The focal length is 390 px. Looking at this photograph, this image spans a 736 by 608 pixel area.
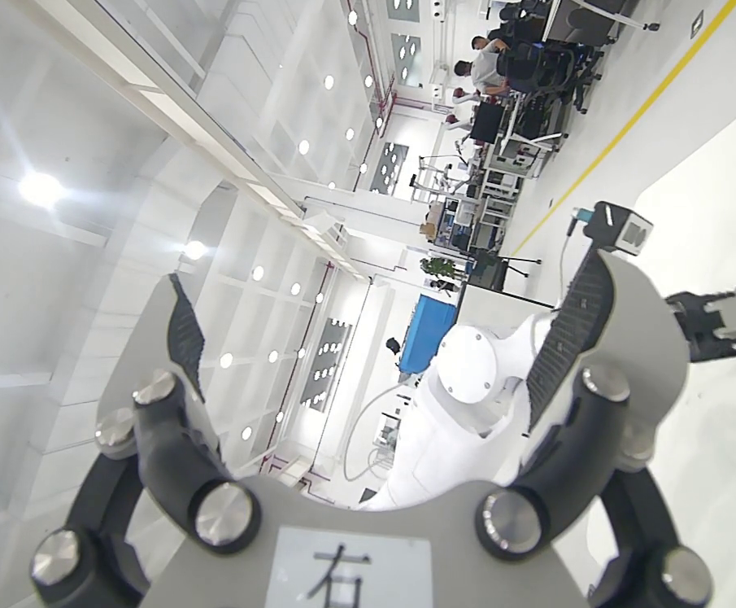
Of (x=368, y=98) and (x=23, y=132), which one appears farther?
(x=368, y=98)

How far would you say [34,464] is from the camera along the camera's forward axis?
3.713 metres

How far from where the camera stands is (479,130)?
443.2 centimetres

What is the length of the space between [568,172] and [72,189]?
488.7 centimetres

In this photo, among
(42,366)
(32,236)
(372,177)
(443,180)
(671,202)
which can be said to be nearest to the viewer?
(671,202)

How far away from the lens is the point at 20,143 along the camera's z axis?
2827mm

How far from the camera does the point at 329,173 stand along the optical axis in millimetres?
6954

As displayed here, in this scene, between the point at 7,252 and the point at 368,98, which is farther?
the point at 368,98

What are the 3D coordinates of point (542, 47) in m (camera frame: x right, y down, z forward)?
(1.887, -2.704, 3.787)

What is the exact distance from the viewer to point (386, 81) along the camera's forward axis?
6934mm

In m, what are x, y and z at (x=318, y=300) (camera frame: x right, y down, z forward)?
(-0.891, -0.095, 7.591)

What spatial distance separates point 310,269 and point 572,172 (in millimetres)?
4737

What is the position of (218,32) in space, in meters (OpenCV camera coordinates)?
(-1.766, -3.229, 4.134)

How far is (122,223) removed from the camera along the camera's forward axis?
392.2 cm

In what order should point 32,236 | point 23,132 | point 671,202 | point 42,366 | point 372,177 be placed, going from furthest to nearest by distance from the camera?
point 372,177 → point 42,366 → point 32,236 → point 23,132 → point 671,202

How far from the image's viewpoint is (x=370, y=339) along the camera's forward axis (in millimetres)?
7226

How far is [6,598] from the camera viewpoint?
370.5 cm

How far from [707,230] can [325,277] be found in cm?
717.4

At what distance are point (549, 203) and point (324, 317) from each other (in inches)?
174.67

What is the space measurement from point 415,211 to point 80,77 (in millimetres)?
4458

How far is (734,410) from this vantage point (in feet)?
1.275

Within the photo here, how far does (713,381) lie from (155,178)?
464.0cm

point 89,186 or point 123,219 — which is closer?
point 89,186
